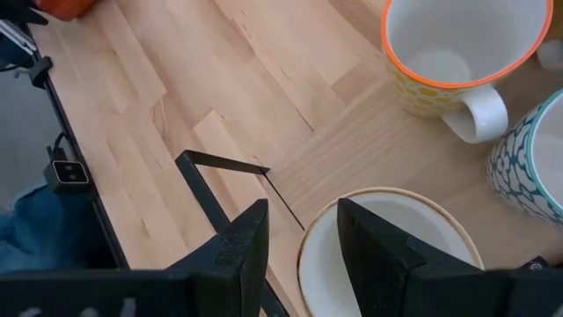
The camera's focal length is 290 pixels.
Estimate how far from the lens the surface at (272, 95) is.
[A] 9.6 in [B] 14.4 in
B
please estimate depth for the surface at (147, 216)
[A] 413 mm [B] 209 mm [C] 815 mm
A
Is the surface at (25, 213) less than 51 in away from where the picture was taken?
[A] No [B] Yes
B
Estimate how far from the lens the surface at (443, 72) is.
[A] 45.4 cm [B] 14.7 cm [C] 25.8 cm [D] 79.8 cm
C
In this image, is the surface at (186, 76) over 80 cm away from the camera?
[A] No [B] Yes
A
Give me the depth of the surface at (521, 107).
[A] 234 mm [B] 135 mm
A
